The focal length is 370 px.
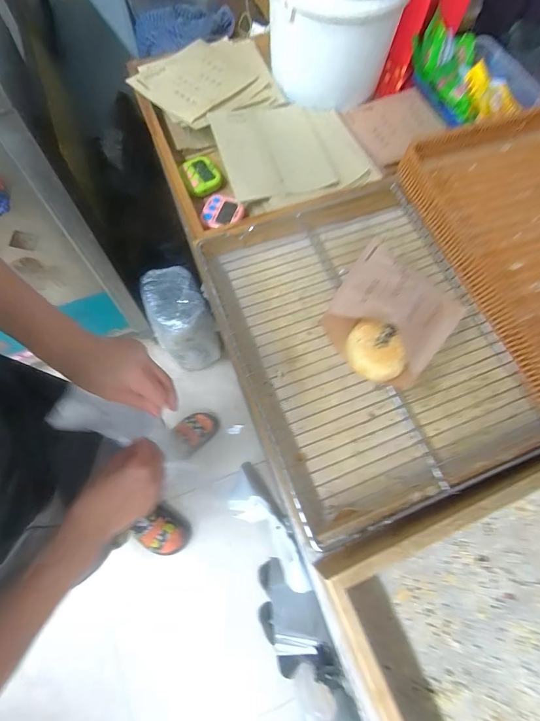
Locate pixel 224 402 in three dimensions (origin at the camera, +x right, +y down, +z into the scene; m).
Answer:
(-0.161, 0.147, 1.309)

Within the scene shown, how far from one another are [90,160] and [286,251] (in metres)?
1.47

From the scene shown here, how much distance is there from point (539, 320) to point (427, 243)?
0.550ft

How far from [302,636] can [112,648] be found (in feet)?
3.25

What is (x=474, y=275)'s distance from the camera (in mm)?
480

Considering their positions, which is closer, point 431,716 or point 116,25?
point 431,716

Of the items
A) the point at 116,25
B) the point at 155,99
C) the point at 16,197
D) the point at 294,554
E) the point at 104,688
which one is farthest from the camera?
the point at 116,25

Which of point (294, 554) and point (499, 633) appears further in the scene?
point (294, 554)

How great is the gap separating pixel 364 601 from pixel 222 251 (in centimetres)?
45.1

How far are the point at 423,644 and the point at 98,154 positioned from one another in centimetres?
184.3

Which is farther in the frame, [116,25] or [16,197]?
[116,25]

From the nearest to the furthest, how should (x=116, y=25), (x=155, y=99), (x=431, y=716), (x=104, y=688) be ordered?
(x=431, y=716) < (x=155, y=99) < (x=104, y=688) < (x=116, y=25)

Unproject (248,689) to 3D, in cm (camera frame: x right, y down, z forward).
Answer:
(-6.4, 96.7, 108.5)

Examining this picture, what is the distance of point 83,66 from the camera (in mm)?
1374

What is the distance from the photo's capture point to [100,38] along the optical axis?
132.1 cm

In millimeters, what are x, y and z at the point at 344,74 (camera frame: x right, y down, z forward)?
(122, -467, 603)

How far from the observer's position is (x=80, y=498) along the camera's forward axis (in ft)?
1.27

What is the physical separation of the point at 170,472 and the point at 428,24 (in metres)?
1.23

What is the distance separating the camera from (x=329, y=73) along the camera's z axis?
61.1 cm

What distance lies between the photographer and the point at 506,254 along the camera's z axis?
49.0 cm

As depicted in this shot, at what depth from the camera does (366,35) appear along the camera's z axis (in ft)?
1.71

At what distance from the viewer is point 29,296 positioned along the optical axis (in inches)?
14.47

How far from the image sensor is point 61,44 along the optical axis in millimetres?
1308
